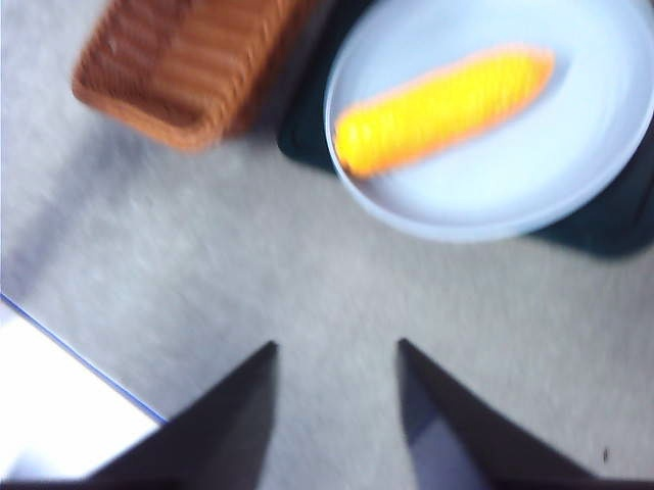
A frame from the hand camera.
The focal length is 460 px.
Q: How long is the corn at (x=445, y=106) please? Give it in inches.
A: Tip to tip, the corn at (x=445, y=106) measures about 5.5 inches.
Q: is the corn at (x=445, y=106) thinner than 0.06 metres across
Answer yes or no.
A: yes
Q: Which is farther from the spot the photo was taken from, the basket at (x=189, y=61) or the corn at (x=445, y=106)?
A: When the basket at (x=189, y=61) and the corn at (x=445, y=106) are compared by camera distance, the farther is the basket.
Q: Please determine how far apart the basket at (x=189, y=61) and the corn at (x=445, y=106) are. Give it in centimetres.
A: The corn at (x=445, y=106) lies at a distance from the basket at (x=189, y=61) of about 26.6 centimetres.
